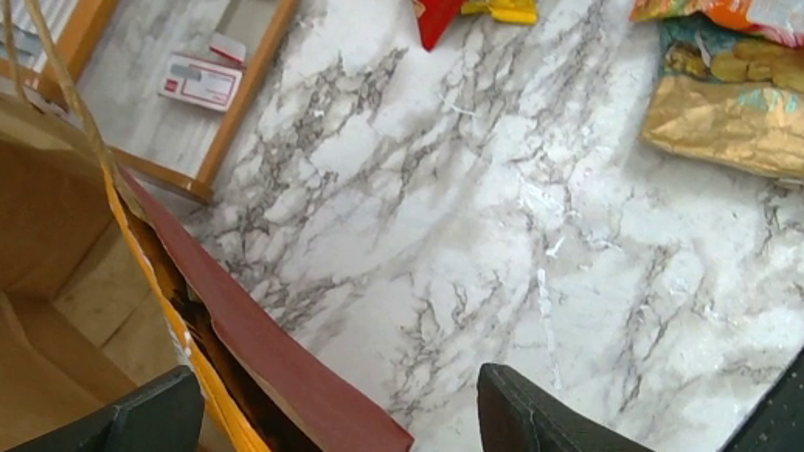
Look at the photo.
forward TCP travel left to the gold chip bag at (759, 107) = 11.4 inches
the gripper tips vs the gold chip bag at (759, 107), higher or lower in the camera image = lower
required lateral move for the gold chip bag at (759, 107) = right
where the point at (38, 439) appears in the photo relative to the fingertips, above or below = below
